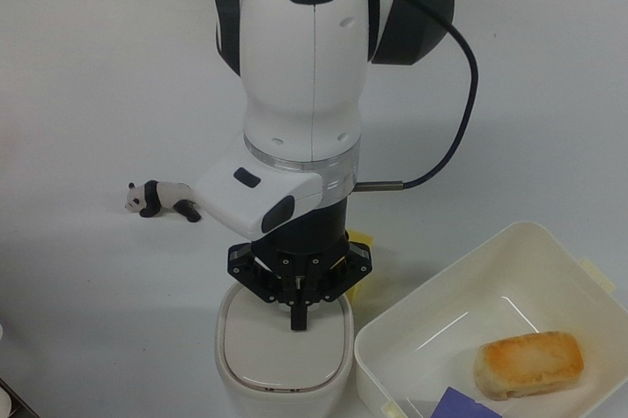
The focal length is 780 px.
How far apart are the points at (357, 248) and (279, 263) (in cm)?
7.2
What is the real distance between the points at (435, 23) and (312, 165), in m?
0.145
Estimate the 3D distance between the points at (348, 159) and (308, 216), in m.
0.058
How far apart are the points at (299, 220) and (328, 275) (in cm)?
12.4
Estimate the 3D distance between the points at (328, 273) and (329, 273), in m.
0.001
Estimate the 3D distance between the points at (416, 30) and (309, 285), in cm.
23.3
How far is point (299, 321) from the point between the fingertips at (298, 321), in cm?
1.8
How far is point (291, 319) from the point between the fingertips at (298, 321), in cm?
2.2
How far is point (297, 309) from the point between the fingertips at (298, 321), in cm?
2.7
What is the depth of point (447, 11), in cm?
59.0
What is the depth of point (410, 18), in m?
0.575
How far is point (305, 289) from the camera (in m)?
0.694
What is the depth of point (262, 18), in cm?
48.7
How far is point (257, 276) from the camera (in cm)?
69.4
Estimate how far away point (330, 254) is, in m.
0.671
